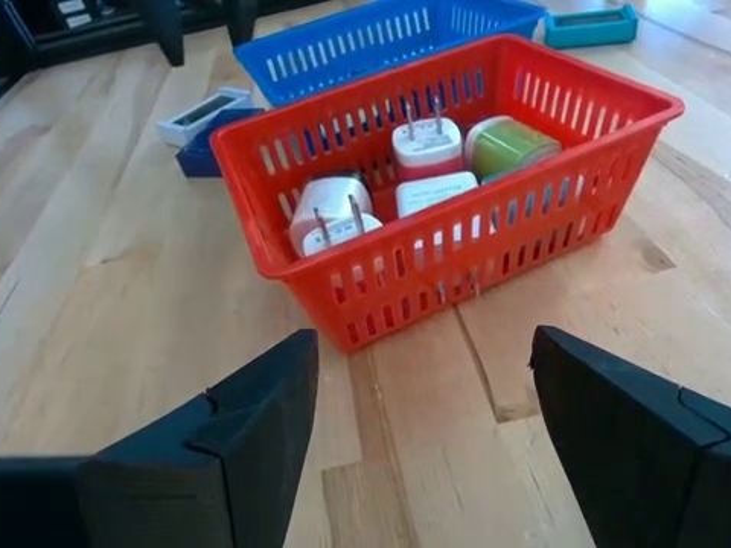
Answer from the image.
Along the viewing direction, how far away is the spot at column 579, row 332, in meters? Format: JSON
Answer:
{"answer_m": 0.173}
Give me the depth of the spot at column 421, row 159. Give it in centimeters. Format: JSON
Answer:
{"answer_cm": 21.5}
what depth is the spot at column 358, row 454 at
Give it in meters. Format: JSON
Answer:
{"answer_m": 0.158}
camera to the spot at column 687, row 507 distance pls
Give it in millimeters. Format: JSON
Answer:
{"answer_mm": 59}
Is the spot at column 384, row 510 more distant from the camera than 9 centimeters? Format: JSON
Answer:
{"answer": true}
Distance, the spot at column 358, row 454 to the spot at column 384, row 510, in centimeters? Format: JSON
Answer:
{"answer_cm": 2.0}
